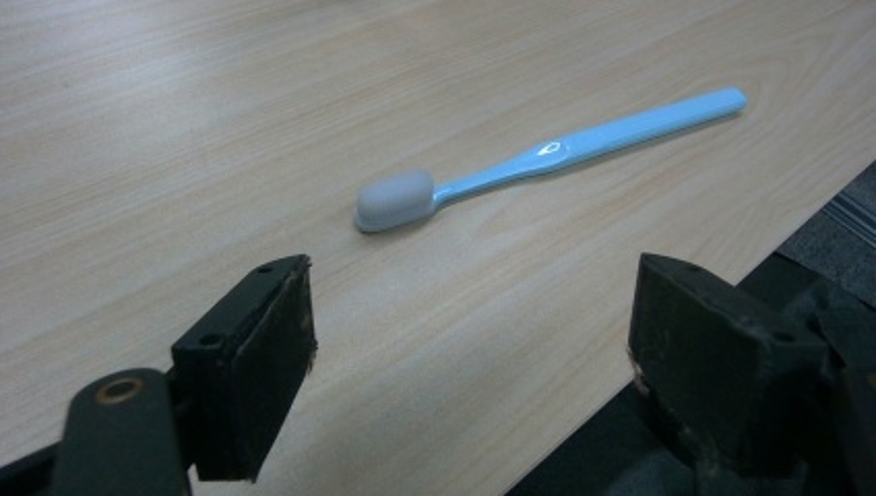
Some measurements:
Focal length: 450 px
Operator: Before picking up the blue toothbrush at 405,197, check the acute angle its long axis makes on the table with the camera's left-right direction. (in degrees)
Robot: About 25°.
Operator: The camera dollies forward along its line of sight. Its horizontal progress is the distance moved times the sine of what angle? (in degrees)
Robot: About 31°.
